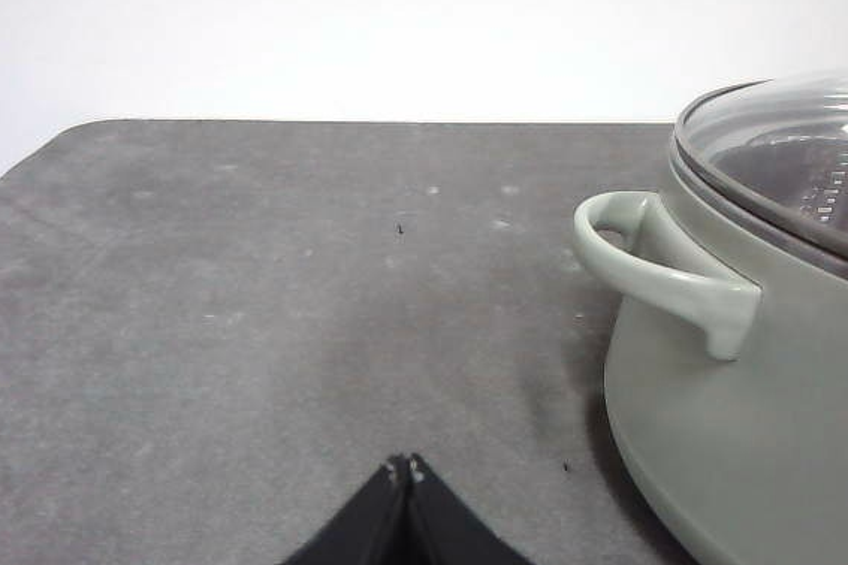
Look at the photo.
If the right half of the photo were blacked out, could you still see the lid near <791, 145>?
no
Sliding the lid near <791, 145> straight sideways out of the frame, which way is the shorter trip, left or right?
right
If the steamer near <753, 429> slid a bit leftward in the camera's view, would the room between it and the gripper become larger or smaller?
smaller
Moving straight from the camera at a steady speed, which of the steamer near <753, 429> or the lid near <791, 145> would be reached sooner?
the steamer
